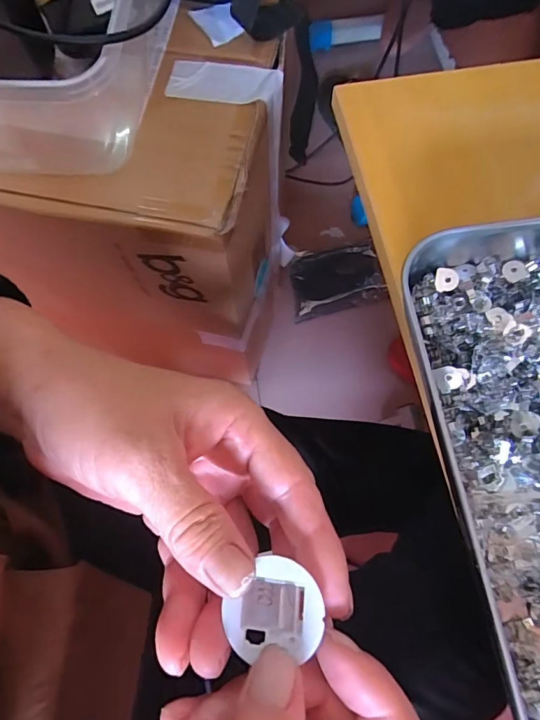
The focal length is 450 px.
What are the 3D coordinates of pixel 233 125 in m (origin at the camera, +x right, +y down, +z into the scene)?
(-0.030, -0.195, 0.371)

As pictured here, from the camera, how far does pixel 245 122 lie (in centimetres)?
37.1

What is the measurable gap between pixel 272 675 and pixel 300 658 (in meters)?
0.011

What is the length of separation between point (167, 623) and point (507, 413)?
176mm

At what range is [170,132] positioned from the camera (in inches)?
14.78

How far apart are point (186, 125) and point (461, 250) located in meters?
0.264

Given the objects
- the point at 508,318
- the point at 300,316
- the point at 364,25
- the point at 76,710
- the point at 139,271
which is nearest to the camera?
the point at 76,710

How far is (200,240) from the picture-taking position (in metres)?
0.338

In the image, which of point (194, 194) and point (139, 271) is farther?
point (139, 271)

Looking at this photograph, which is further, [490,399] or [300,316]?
[300,316]

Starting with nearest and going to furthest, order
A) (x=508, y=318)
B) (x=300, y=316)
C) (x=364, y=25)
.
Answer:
(x=508, y=318), (x=300, y=316), (x=364, y=25)

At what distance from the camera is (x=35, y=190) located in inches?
13.61

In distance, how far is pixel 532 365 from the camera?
0.224 m

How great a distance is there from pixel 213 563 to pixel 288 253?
607 millimetres

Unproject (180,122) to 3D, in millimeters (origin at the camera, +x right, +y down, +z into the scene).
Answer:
(-76, -201, 378)

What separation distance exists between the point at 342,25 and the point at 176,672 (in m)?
1.191

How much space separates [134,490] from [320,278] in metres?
0.708

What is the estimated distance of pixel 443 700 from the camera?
311mm

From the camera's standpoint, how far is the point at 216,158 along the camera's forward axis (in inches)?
14.17

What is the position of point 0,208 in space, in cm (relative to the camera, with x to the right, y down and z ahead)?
(-21.1, -11.9, 34.9)

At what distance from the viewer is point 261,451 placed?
0.530 feet

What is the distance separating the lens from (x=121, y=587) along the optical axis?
0.699 feet

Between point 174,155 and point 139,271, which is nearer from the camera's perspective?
point 174,155
